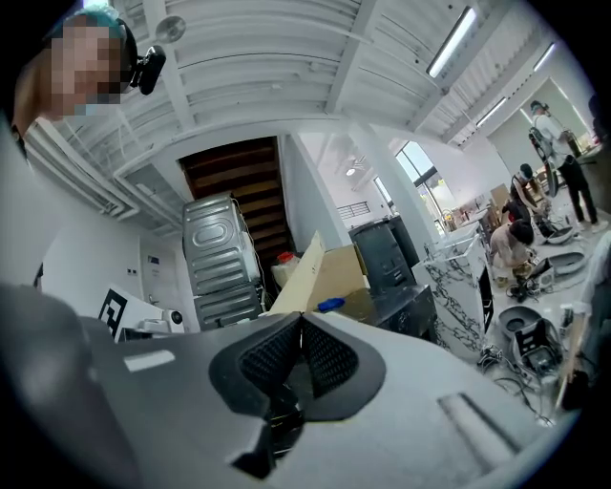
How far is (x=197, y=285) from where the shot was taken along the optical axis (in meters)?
0.910

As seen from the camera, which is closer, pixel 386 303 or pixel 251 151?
pixel 386 303

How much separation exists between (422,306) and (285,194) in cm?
217.5

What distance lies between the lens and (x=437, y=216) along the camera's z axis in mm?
4547

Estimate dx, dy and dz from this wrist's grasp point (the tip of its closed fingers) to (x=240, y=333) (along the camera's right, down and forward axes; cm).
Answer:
(-2.9, 0.0, -3.6)

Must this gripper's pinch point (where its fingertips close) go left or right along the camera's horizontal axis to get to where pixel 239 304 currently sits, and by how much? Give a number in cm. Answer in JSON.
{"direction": "left", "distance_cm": 46.0}

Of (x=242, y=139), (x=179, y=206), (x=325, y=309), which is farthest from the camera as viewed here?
(x=179, y=206)

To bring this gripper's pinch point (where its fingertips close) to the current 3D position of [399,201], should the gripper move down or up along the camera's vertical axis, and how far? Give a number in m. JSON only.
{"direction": "up", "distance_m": 0.483}

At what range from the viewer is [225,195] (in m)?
1.166

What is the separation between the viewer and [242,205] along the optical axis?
81.71 inches

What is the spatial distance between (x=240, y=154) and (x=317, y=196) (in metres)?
1.133

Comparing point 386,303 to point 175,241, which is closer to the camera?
point 386,303

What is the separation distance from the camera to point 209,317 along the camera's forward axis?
86.8 cm

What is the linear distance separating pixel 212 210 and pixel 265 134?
3.466ft

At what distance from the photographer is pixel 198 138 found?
107.4cm

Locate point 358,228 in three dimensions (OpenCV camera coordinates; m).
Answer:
(0.542, -0.129, 1.374)

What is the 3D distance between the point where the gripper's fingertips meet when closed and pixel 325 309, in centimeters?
70.9

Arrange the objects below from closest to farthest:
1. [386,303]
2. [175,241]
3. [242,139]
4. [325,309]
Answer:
[386,303], [325,309], [242,139], [175,241]

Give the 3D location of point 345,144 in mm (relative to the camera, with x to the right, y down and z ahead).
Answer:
(1726, -4069, 5249)

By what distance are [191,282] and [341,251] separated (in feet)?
3.682

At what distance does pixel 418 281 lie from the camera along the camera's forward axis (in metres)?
0.919

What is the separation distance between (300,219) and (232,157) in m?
1.243

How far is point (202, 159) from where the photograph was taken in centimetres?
141.2

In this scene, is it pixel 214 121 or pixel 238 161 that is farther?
pixel 238 161

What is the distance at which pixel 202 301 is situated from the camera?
0.888 meters

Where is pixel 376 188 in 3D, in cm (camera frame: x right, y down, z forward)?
(381.1, -278.7, 683.4)

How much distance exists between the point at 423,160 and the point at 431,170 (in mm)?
513
